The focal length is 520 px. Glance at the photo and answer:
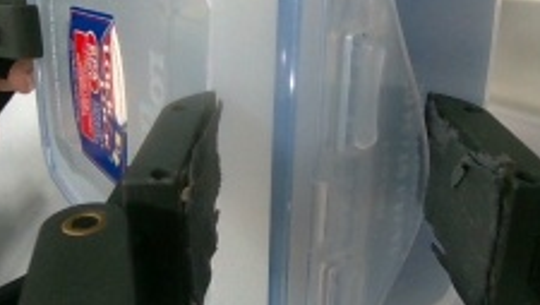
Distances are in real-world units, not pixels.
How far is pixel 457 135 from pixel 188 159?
0.04 m

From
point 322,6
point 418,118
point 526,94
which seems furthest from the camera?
point 526,94

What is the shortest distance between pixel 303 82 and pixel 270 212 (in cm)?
2.3

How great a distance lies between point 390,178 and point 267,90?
29mm

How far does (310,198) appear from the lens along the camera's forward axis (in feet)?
0.28

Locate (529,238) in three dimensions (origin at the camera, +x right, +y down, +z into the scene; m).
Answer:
(0.035, 0.012, 0.072)

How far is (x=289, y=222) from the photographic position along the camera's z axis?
0.09m

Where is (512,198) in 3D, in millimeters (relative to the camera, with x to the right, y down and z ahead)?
(32, 6, 70)

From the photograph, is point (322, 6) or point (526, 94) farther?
point (526, 94)

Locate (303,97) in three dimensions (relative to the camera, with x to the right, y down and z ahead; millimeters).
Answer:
(5, -9, 81)

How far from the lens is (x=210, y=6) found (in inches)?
3.89

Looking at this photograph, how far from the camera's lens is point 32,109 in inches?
19.99

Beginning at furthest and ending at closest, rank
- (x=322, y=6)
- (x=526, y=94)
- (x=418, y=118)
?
(x=526, y=94), (x=418, y=118), (x=322, y=6)

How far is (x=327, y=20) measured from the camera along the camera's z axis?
0.08 meters

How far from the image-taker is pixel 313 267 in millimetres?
89

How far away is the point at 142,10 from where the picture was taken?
0.14 m

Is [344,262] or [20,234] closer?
[344,262]

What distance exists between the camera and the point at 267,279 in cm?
9.1

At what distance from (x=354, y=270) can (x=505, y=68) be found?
138 millimetres

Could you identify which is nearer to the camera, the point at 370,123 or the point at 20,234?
the point at 370,123

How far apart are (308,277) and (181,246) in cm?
2.7

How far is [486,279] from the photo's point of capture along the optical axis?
77 mm

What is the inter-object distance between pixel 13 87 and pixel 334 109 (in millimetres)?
269
